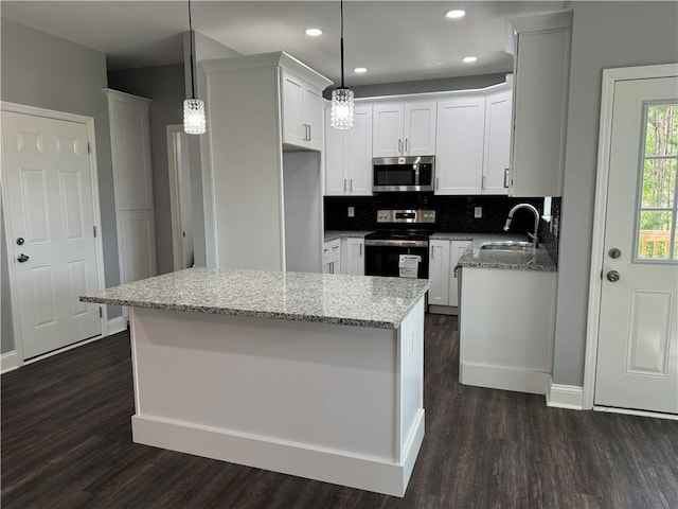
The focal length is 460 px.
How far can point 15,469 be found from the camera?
7.63ft

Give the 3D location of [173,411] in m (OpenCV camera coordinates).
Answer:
(-0.90, 0.86, 2.49)

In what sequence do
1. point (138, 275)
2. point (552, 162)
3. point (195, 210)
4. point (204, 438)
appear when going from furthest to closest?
point (138, 275) > point (195, 210) > point (552, 162) > point (204, 438)

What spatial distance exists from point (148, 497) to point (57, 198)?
9.65ft

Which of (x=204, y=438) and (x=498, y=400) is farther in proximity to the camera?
(x=498, y=400)

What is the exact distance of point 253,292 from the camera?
229 cm

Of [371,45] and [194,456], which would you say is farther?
[371,45]

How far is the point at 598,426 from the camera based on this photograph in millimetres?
2676

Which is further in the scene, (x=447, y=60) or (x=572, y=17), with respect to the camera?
(x=447, y=60)

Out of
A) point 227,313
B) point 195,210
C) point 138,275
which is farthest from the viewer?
point 138,275

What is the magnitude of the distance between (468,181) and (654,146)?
2536 mm

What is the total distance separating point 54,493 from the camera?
7.01ft

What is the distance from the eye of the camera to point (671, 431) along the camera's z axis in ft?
8.61

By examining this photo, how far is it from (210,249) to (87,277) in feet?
4.23

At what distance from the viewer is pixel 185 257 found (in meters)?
5.32

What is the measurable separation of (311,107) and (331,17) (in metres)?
0.96

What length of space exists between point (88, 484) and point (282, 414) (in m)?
0.98

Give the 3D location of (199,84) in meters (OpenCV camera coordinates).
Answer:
(-1.19, -1.45, 3.89)

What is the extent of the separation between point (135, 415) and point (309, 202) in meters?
2.69

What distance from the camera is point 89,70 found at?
423cm

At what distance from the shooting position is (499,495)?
2076 millimetres

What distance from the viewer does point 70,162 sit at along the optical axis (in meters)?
4.09

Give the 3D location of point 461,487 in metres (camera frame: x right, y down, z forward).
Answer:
(0.57, 1.09, 2.14)
